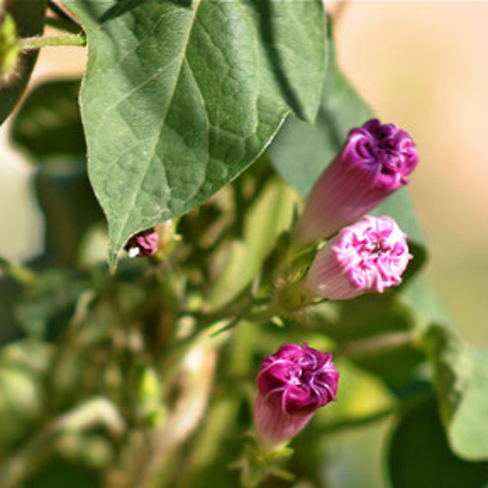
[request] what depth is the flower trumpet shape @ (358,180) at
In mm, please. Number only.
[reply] 303
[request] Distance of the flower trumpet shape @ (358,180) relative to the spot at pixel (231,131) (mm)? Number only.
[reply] 37
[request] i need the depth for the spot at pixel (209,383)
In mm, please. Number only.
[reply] 382
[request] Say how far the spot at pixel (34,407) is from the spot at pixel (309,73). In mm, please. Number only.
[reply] 159
